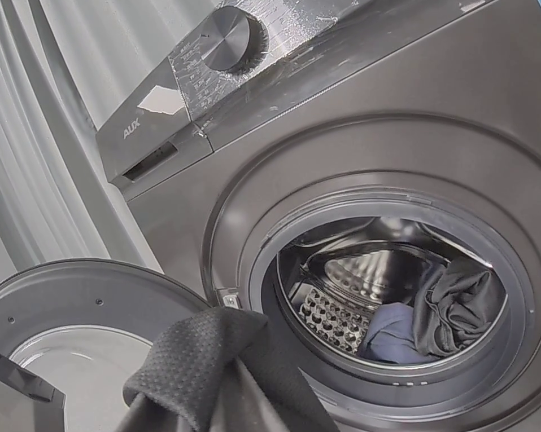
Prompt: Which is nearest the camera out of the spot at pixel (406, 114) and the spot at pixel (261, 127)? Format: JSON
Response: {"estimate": "spot at pixel (406, 114)"}

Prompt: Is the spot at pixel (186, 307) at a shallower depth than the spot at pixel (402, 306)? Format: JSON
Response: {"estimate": true}

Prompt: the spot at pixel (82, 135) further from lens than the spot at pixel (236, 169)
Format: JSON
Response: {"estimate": true}

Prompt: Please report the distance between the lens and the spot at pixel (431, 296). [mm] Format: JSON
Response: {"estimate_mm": 474}

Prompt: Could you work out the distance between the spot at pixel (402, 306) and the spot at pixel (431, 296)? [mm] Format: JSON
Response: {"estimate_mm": 54}

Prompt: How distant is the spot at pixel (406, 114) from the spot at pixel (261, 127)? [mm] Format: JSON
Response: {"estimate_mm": 127}

